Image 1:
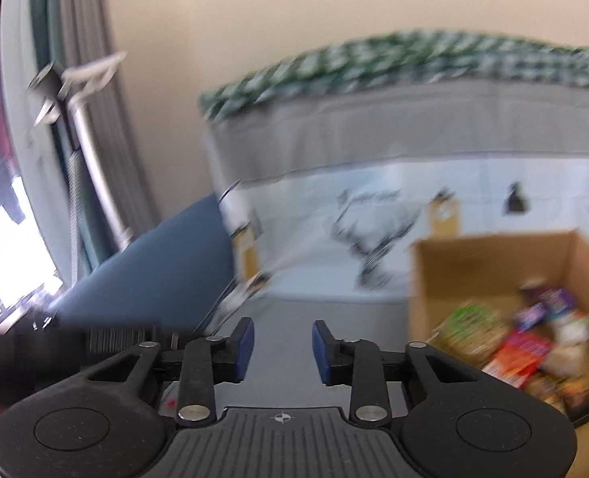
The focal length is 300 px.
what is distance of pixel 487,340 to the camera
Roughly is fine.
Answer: 28 cm
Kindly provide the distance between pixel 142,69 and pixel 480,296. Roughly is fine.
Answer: 116 cm
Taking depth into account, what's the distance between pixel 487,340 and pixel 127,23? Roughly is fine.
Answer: 134 cm
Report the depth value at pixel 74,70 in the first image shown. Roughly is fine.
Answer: 49 cm
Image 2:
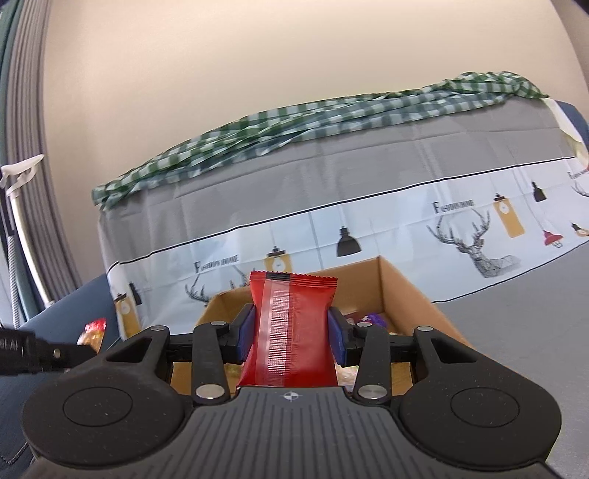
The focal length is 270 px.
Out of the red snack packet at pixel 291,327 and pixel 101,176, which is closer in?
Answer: the red snack packet at pixel 291,327
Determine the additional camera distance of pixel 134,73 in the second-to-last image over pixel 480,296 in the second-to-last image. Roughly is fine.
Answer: 47 cm
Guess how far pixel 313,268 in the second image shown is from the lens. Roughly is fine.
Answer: 65 cm
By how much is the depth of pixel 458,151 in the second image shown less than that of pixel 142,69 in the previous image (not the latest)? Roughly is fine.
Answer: 22 cm
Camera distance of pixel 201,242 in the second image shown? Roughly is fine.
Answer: 68 cm
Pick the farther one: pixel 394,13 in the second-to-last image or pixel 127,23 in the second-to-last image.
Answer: pixel 127,23 in the second-to-last image
